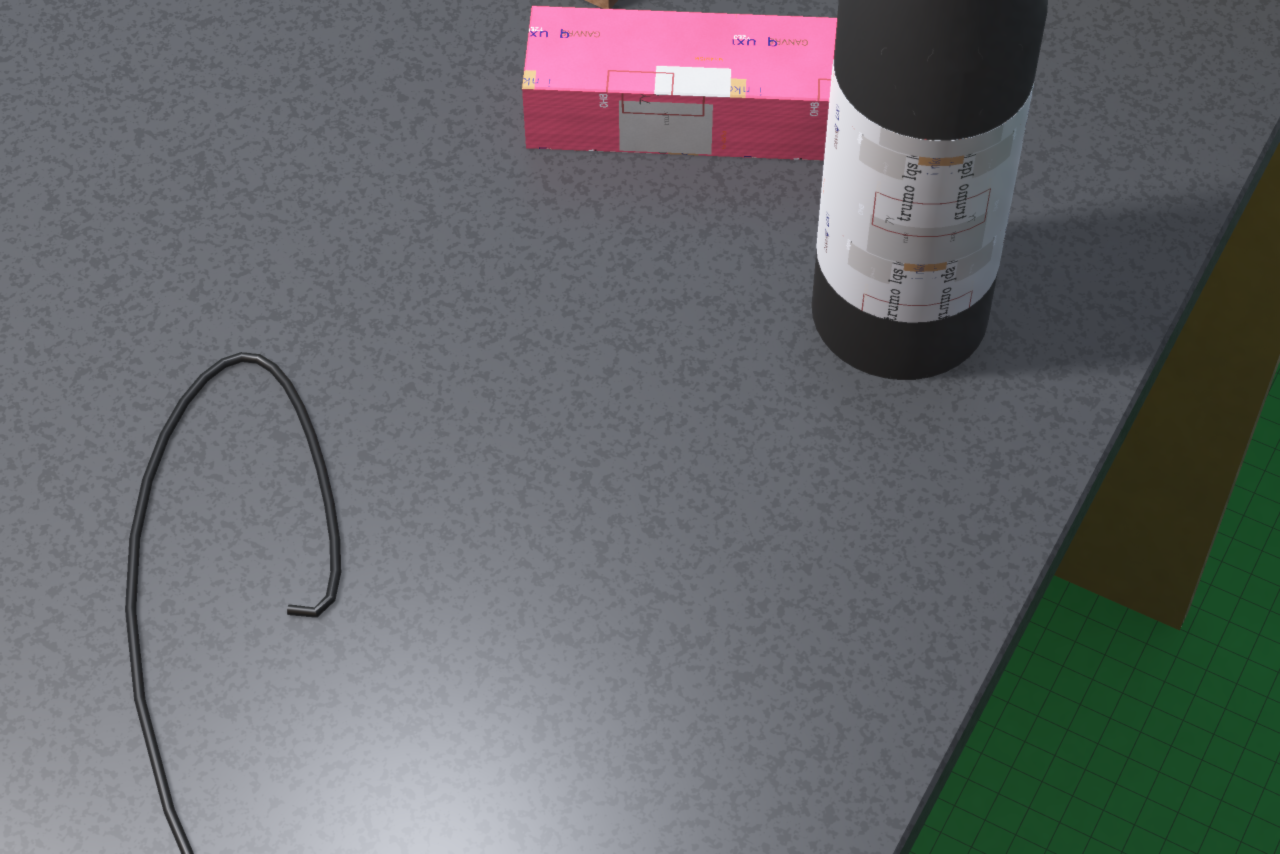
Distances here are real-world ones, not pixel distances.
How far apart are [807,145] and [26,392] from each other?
35.6 cm

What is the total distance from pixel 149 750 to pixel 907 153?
0.362 meters

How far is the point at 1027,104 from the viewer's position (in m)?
0.890

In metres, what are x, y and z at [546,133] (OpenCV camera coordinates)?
(-0.042, -0.131, 1.062)

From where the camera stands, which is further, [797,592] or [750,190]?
[750,190]

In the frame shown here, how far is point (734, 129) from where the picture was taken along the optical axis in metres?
1.053

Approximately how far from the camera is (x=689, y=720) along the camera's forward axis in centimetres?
90.6

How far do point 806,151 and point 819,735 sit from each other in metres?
0.289

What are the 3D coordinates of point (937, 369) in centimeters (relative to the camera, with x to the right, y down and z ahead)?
(12.5, -2.4, 99.5)

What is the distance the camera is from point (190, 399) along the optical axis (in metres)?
0.989

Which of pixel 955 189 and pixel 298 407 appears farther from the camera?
pixel 298 407

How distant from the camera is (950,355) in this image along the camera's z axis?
0.990 meters

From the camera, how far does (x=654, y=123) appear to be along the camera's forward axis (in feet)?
3.453

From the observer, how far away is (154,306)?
102.1 cm

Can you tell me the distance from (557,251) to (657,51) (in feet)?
0.330

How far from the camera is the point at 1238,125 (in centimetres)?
107.8

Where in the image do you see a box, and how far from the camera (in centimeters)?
(678, 82), 104.0 centimeters

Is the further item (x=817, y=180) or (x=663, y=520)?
(x=817, y=180)
